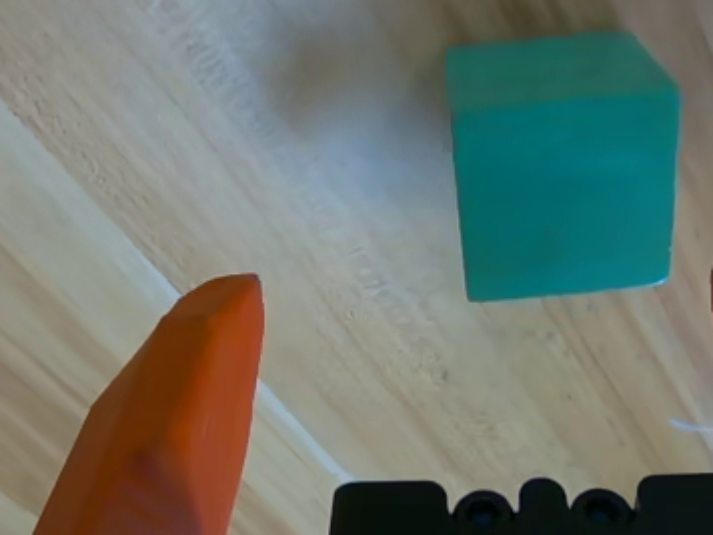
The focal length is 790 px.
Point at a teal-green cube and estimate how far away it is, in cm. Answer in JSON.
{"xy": [565, 123], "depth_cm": 13.7}
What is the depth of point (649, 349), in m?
0.216
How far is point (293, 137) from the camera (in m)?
0.179
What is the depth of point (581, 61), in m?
0.154
